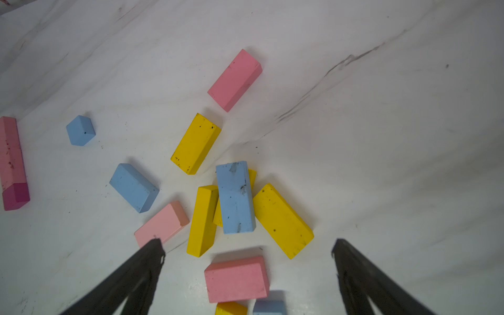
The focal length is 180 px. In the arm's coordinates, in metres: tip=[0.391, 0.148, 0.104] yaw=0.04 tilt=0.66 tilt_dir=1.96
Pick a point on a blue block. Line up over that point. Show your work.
Blue block: at (132, 185)
Going straight down, the gripper lands at: (267, 220)
Offset right in the image ~ -0.166 m
Offset up in the image ~ 0.029 m
Image right, in the arm's axes = (cos(yaw), sin(yaw)) = (cos(0.04), sin(0.04)) = (0.999, 0.040)
Image up, in the arm's axes = (-sin(yaw), cos(yaw)) = (-0.040, 0.999)
Move = offset right * image right + offset up * image up = -0.166 * (0.999, 0.040) + 0.029 * (-0.040, 0.999) = (-0.167, 0.022) m
Goal = tip + move = (0.391, 0.148) + (-0.167, 0.022) = (0.224, 0.170) m
Length of the move = sqrt((-0.167)**2 + 0.022**2) = 0.168 m
Lined up before moving (within 0.02 m)? 0.168 >= 0.02, so no
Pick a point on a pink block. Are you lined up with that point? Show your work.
Pink block: at (244, 70)
Going straight down, the gripper lands at: (267, 220)
Offset right in the image ~ -0.024 m
Offset up in the image ~ 0.146 m
Image right, in the arm's axes = (cos(yaw), sin(yaw)) = (cos(0.04), sin(0.04)) = (0.999, 0.040)
Image up, in the arm's axes = (-sin(yaw), cos(yaw)) = (-0.040, 0.999)
Move = offset right * image right + offset up * image up = -0.024 * (0.999, 0.040) + 0.146 * (-0.040, 0.999) = (-0.030, 0.145) m
Goal = tip + move = (0.391, 0.148) + (-0.030, 0.145) = (0.361, 0.293) m
Length of the move = sqrt((-0.030)**2 + 0.145**2) = 0.148 m
Lined up (within 0.02 m)? 0.148 >= 0.02, so no
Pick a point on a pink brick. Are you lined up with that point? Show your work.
Pink brick: at (168, 221)
Going straight down, the gripper lands at: (267, 220)
Offset right in the image ~ -0.111 m
Offset up in the image ~ -0.008 m
Image right, in the arm's axes = (cos(yaw), sin(yaw)) = (cos(0.04), sin(0.04)) = (0.999, 0.040)
Image up, in the arm's axes = (-sin(yaw), cos(yaw)) = (-0.040, 0.999)
Move = offset right * image right + offset up * image up = -0.111 * (0.999, 0.040) + (-0.008) * (-0.040, 0.999) = (-0.111, -0.012) m
Goal = tip + move = (0.391, 0.148) + (-0.111, -0.012) = (0.280, 0.136) m
Length of the move = sqrt((-0.111)**2 + (-0.012)**2) = 0.112 m
Lined up (within 0.02 m)? 0.112 >= 0.02, so no
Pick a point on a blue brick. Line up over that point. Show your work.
Blue brick: at (79, 128)
Going straight down, the gripper lands at: (267, 220)
Offset right in the image ~ -0.266 m
Offset up in the image ~ 0.101 m
Image right, in the arm's axes = (cos(yaw), sin(yaw)) = (cos(0.04), sin(0.04)) = (0.999, 0.040)
Image up, in the arm's axes = (-sin(yaw), cos(yaw)) = (-0.040, 0.999)
Move = offset right * image right + offset up * image up = -0.266 * (0.999, 0.040) + 0.101 * (-0.040, 0.999) = (-0.270, 0.090) m
Goal = tip + move = (0.391, 0.148) + (-0.270, 0.090) = (0.121, 0.238) m
Length of the move = sqrt((-0.270)**2 + 0.090**2) = 0.285 m
Lined up before moving (within 0.02 m)? 0.285 >= 0.02, so no
